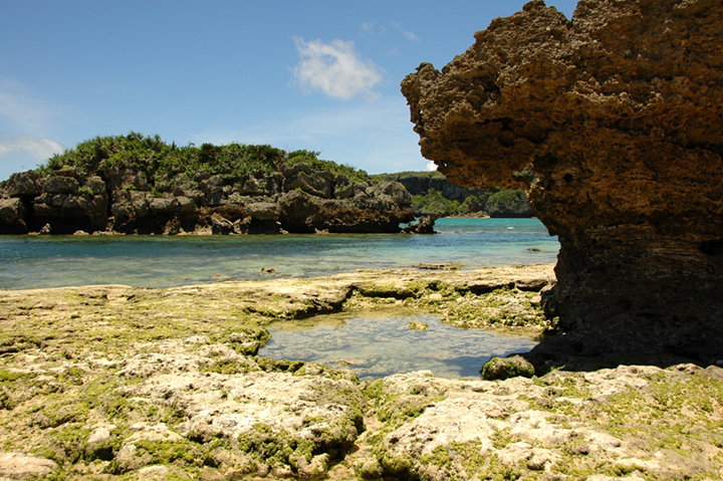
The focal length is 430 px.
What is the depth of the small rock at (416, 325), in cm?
771.5
